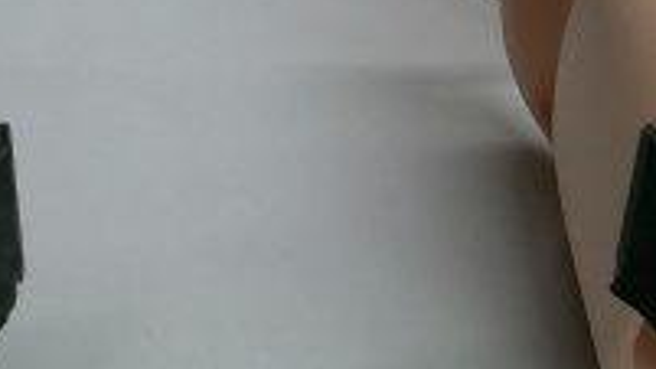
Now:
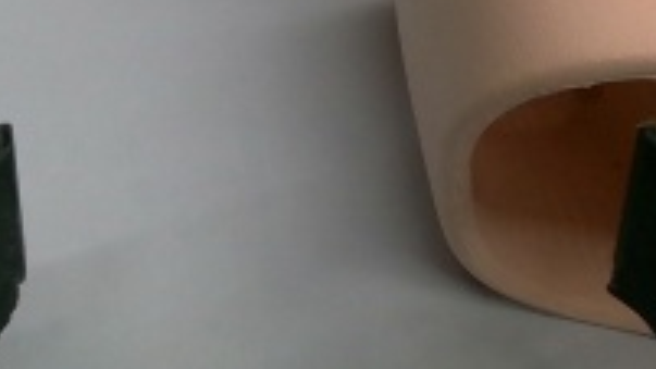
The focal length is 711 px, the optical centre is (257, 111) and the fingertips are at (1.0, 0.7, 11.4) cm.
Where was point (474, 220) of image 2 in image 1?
[638, 363]
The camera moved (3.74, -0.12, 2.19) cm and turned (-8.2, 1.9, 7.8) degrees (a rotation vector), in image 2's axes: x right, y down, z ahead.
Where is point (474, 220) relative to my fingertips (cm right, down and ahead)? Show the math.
Match in image 1: (638, 363)
Lens distortion: small
With the camera's turn undone = (638, 363) rotated by (8.2, -1.9, -7.8) degrees = (618, 201)
Disparity in x = 618 - 474 = 144 px
Pixels from centre = 618 - 257 = 361 px
Depth = (focal length * move right - pixels from centre * move ahead) / disparity = (711 * 3.74 - 361 * 2.19) / 144 = (2659.14 - 790.59) / 144 = 1868.55 / 144 = 13.0 cm
Right of the camera = (x - centre x) * depth / focal length = (474 - 257) * 13.0 / 711 = 4.0 cm
Down from the camera = (y - centre y) * depth / focal length = (220 - 111) * 13.0 / 711 = 2.0 cm
From the fingertips = (right, down, depth) - fingertips = (4.0, 2.0, 13.0) - (1.0, 0.7, 11.4) = (3.0, 1.3, 1.6) cm
Between the fingers? maybe
